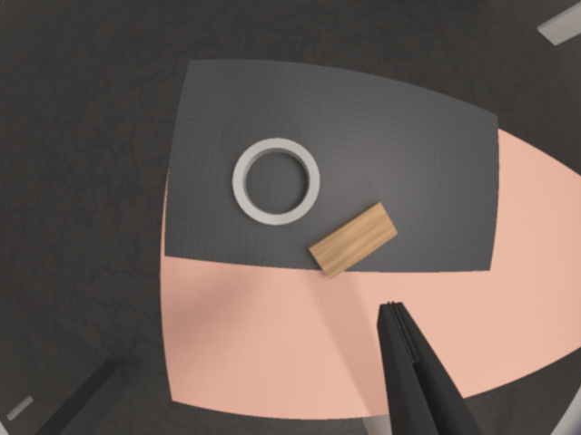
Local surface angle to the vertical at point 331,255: 90 deg
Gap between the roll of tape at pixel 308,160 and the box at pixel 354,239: 3.7 cm
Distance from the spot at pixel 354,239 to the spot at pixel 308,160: 10.7 cm
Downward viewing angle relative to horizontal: 86 deg
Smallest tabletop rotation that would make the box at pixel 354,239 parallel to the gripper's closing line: 30 deg
